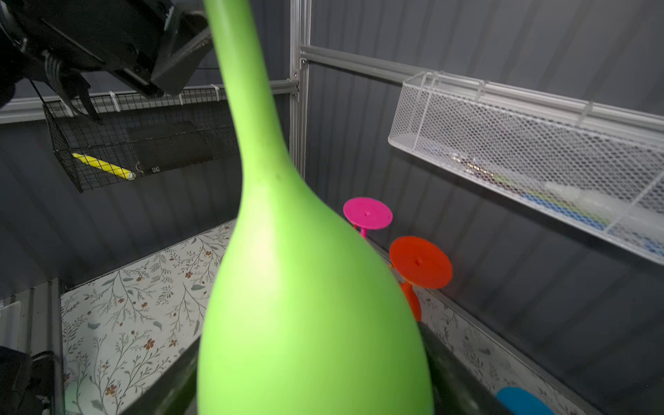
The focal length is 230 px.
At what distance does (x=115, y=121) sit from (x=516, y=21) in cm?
77.4

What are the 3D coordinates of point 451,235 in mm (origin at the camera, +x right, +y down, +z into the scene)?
(324, 76, 572)

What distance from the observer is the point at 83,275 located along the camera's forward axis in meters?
0.613

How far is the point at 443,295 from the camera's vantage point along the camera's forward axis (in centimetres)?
61.5

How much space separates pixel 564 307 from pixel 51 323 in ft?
3.418

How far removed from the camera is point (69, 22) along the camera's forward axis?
0.134m

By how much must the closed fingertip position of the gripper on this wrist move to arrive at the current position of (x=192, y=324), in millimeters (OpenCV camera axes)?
(-279, 202, 418)

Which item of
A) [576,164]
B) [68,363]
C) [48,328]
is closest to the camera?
[576,164]

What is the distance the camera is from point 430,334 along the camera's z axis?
89 mm

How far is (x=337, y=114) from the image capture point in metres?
0.721

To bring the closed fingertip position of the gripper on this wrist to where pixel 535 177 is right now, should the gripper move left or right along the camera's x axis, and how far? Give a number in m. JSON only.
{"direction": "right", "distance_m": 0.322}

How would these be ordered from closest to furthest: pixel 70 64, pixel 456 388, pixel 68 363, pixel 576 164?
pixel 456 388 → pixel 70 64 → pixel 576 164 → pixel 68 363

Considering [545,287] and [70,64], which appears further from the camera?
[545,287]

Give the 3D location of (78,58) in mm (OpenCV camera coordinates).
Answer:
(-166, -93, 160)

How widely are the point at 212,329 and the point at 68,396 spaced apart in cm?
59.7

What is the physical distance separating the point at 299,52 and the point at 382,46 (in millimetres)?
284

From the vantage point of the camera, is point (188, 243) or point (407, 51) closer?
point (407, 51)

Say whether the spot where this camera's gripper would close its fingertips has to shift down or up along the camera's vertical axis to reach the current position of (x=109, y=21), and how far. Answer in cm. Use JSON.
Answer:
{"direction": "up", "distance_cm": 16.1}

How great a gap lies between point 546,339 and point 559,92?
18.09 inches

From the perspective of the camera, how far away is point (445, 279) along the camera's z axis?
27.0 centimetres

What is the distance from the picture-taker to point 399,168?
62.0 centimetres

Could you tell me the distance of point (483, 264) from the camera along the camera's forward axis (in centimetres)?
53.5

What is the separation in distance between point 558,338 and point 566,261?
16.7 centimetres

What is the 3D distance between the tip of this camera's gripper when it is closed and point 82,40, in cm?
20.8

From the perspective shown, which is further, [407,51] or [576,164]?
[407,51]

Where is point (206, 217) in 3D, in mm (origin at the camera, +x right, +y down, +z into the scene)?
(-378, 46, 781)

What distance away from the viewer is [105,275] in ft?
1.932
